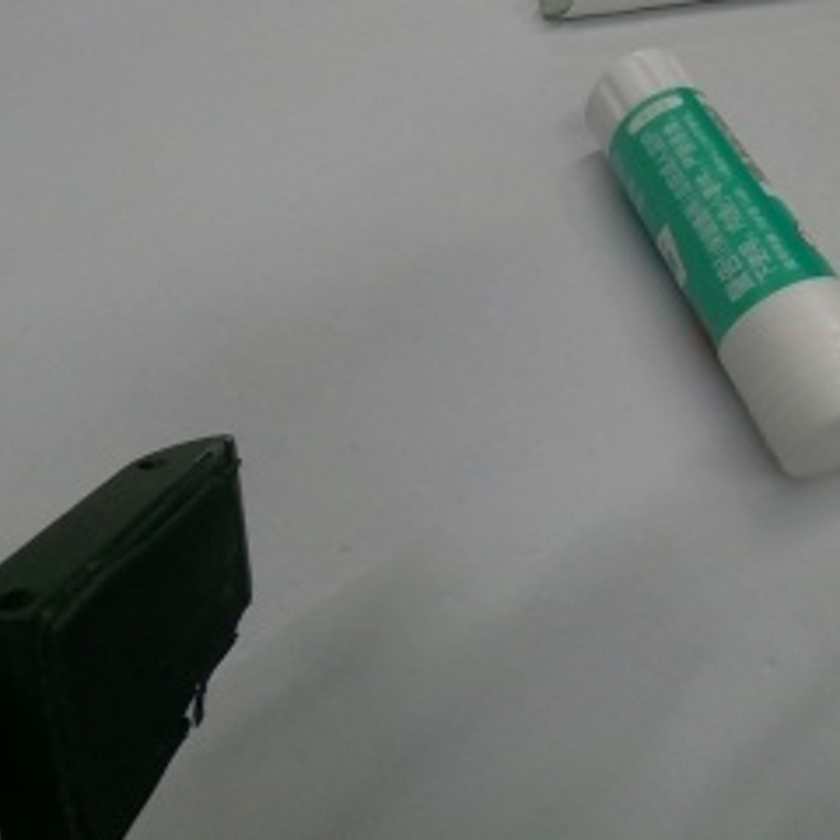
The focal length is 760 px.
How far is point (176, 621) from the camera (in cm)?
7.3
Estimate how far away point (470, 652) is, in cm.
12.2
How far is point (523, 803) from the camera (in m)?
0.111
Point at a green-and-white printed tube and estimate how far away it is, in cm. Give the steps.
Position in the image: (827, 390)
Opposite edges: (690, 295), (797, 222)
Apparent size = √((797 - 690)² + (295 - 222)²) = 130 px
Real size ≈ 2.3 cm
Depth = focal length × real size / apparent size = 760 × 2.3 / 130 = 13.4 cm
